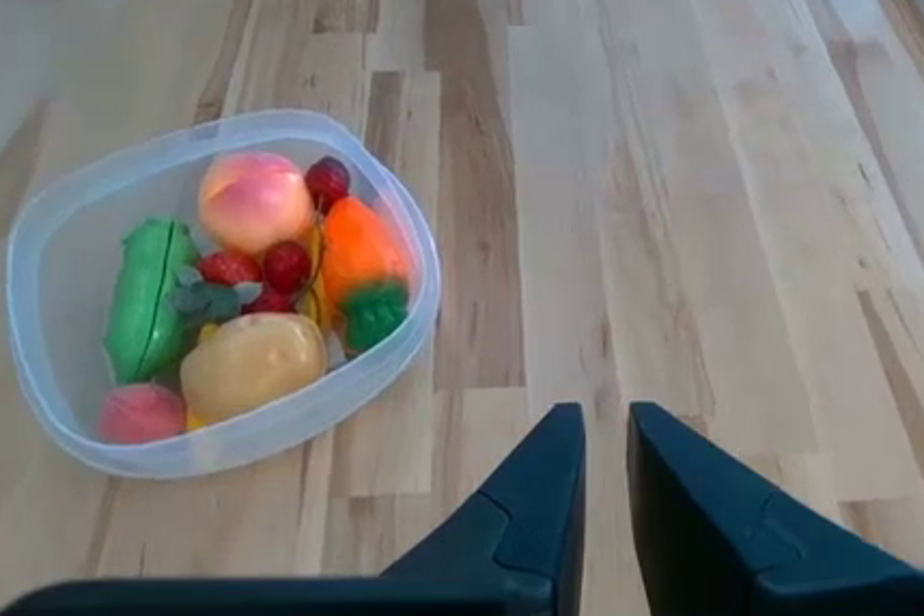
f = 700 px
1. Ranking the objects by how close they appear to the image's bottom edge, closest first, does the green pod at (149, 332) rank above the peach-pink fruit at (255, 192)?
yes
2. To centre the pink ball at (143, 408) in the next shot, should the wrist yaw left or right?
left
